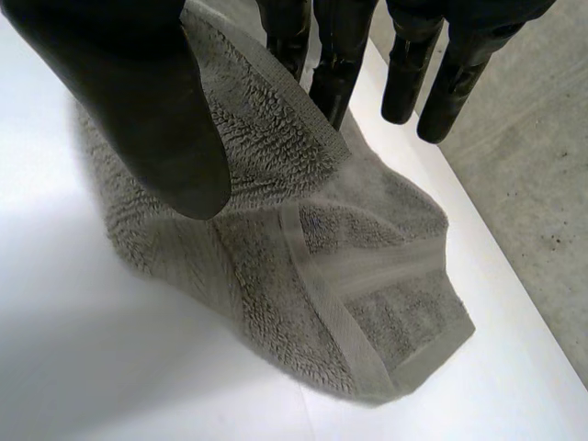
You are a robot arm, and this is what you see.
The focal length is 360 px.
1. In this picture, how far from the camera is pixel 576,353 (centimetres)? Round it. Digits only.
53
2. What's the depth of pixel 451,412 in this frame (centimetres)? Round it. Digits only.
29
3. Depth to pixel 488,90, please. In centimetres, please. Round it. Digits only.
65
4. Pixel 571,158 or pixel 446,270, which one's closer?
pixel 446,270
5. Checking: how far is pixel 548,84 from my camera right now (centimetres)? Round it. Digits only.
58
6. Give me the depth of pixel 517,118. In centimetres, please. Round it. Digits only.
61
